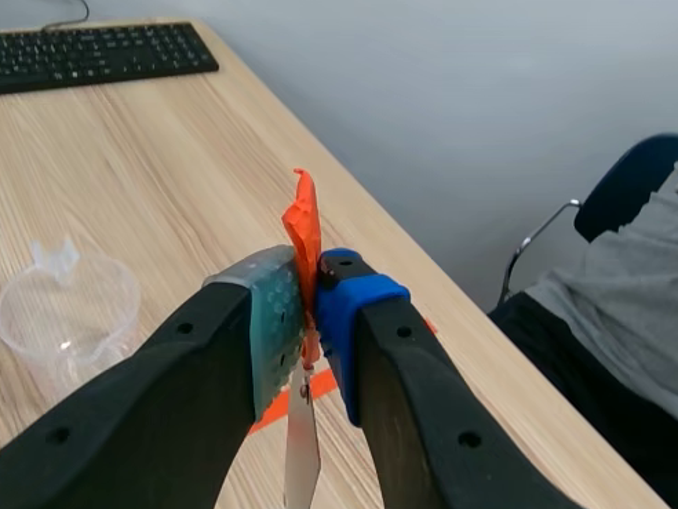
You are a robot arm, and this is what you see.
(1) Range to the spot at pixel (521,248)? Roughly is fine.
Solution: 93 cm from the camera.
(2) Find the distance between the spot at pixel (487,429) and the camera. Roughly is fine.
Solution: Approximately 7 cm.
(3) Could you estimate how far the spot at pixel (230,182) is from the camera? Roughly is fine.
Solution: 63 cm or so.
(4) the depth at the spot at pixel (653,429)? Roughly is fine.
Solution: 66 cm.
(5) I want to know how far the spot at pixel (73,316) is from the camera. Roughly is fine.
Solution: Around 47 cm.
